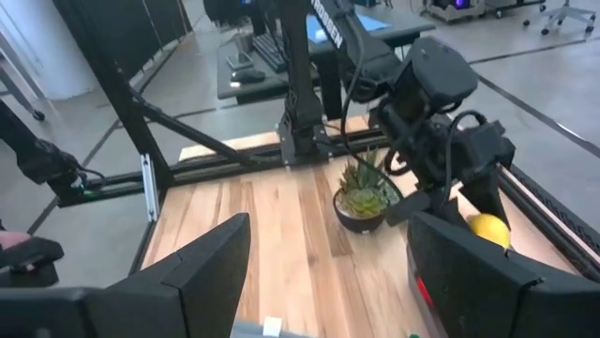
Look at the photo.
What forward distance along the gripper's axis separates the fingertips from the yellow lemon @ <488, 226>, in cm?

Something like 20.7 cm.

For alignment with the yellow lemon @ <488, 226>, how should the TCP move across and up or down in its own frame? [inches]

Move 8.0 in to the right and 4.9 in down.

